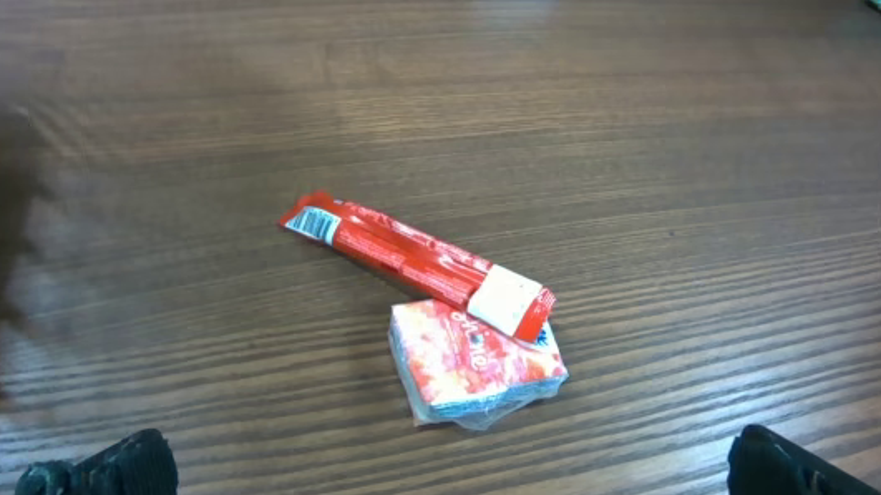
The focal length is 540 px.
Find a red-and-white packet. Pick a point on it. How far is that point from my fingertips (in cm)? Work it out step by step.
Where the fingertips would meet: at (449, 457), depth ≈ 9.5 cm
Red-and-white packet: at (480, 288), depth ≈ 25.2 cm
Forward = object depth - fingertip depth = 25.2 - 9.5 = 15.7 cm
Right of the fingertips ≈ 1.3 cm
Down from the fingertips ≈ -2.4 cm
Distance = √(forward² + right² + down²) = √(15.7² + 1.3² + (-2.4)²) = 15.9 cm
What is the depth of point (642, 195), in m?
0.36
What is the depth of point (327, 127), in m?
0.34
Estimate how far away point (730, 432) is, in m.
0.28
